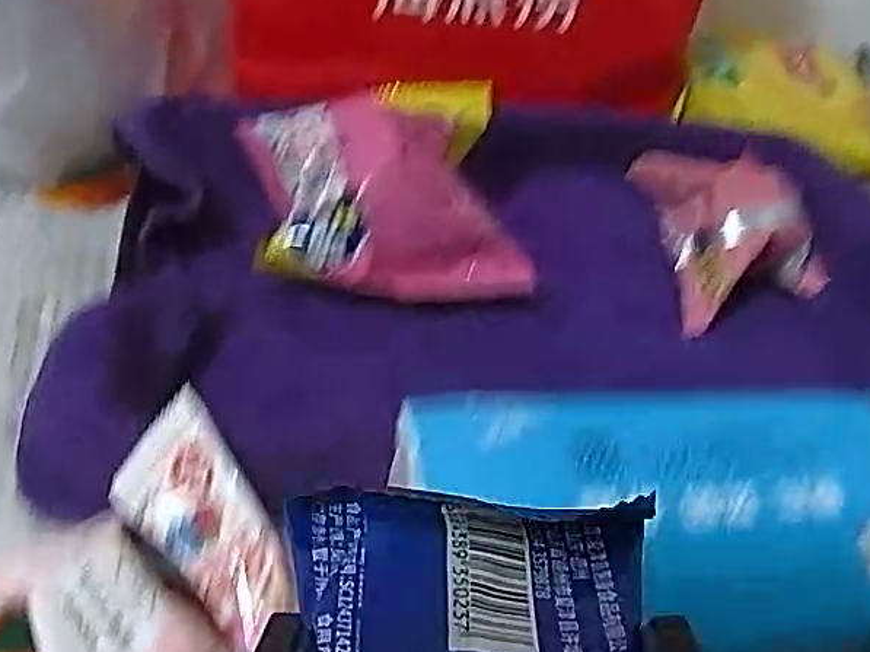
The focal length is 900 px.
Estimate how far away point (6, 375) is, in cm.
29.5
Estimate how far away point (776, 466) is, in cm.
23.7
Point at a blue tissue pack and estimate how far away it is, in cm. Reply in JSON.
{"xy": [812, 566], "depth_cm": 21.7}
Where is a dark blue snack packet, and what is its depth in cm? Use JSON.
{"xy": [472, 632], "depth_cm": 11.4}
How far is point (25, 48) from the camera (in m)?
0.32
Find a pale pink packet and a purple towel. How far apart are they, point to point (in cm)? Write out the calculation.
Pale pink packet: pixel (375, 210), depth: about 32.1 cm
Purple towel: pixel (302, 375), depth: about 31.2 cm
Gap across the image: about 6.5 cm
Depth gap = 32.1 - 31.2 = 0.9 cm
Distance = sqrt(gap across the image^2 + depth gap^2) = sqrt(6.5^2 + 0.9^2) = 6.6 cm
